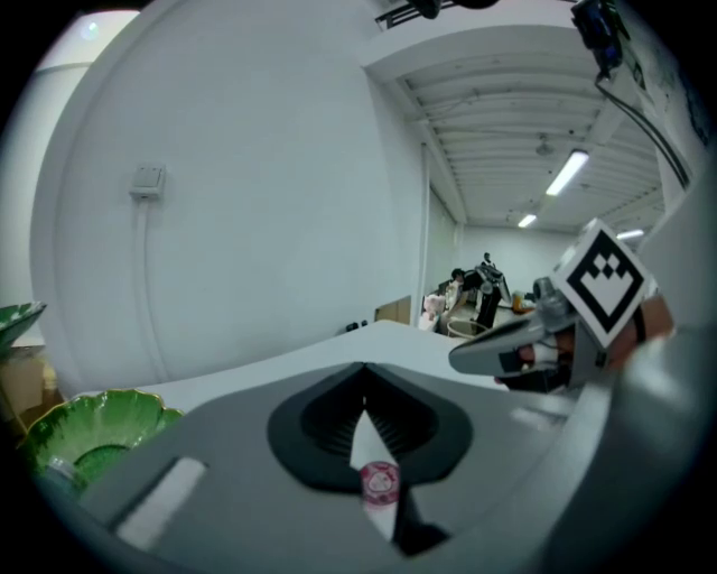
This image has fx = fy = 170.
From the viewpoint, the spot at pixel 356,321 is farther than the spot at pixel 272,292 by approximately 39 cm.
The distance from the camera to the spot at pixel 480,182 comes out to 240 cm.
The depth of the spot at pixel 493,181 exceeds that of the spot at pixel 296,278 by 161 cm.
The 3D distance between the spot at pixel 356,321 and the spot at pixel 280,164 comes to 82 cm.
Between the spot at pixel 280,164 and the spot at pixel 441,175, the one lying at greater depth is the spot at pixel 441,175.
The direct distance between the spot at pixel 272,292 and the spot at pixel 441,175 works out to 275 cm.
